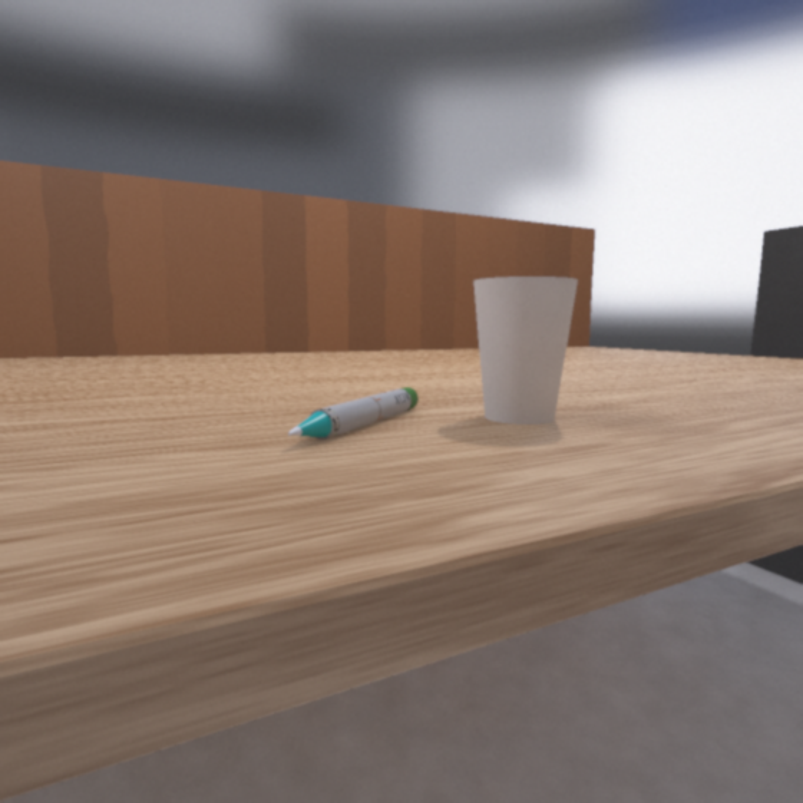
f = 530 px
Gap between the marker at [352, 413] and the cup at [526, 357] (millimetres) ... 51 mm
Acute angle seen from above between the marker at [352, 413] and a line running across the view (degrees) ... 65°
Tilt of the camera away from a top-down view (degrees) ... 81°
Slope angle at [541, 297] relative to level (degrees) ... 84°
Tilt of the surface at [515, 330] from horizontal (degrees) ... 84°
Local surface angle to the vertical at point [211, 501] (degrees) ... 90°
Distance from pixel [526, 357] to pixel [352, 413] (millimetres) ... 118 mm
